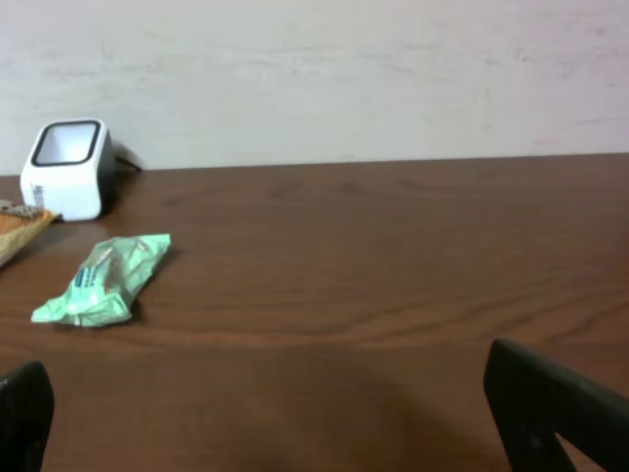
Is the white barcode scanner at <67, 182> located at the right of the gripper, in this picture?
no
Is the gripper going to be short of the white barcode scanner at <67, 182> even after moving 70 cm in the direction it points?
no
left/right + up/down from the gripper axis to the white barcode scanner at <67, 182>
left 21.3 cm, then down 7.2 cm
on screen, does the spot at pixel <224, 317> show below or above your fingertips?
above
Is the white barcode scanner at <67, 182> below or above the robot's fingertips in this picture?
above
